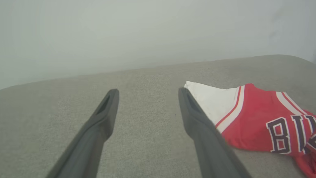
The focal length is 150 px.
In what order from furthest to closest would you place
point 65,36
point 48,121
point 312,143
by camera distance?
point 65,36 > point 48,121 > point 312,143

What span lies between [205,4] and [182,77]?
1.135 feet

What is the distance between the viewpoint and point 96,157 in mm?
70

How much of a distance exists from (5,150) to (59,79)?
22.7 cm

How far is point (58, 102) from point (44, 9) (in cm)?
33.7

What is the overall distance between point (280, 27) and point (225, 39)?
0.308 metres

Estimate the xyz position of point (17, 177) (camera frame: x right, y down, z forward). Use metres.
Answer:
(-0.204, 0.130, 0.208)

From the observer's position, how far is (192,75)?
0.424m

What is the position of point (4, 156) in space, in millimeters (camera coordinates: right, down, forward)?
(-250, 110, 232)

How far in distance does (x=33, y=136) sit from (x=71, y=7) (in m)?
0.409

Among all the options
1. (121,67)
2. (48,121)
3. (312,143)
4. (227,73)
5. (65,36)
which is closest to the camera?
(312,143)

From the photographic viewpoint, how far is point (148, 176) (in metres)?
0.215

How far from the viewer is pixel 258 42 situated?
733mm

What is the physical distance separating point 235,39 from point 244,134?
587mm

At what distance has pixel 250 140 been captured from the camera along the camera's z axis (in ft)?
0.771

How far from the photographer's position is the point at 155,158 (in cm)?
23.5

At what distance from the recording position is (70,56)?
0.561 meters

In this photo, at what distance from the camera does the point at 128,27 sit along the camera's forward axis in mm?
547

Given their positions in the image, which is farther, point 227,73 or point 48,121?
point 227,73

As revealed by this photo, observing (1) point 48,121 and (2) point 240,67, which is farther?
(2) point 240,67

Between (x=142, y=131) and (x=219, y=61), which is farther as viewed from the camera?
(x=219, y=61)

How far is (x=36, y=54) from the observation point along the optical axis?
20.72 inches

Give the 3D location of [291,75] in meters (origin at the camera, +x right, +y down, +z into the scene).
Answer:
(0.393, -0.041, 0.437)
